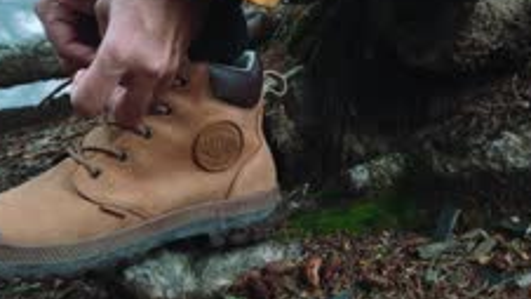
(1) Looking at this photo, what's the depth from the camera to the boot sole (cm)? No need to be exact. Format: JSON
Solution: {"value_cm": 68}
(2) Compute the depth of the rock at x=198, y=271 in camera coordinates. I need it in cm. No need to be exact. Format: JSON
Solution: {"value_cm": 71}
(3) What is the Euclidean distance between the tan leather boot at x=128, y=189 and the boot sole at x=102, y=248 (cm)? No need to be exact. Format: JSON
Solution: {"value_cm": 5}
